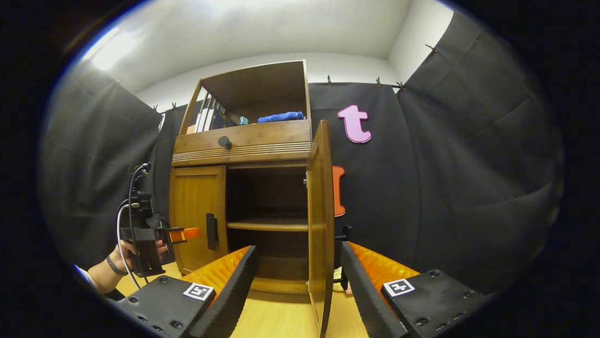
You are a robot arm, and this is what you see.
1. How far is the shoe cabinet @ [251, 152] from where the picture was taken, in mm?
550mm
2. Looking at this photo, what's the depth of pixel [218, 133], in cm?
58.4cm
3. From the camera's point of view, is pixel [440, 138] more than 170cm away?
no
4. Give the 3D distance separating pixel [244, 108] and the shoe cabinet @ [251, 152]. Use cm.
63.7cm
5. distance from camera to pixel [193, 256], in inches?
19.5in
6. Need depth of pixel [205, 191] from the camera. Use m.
0.543m
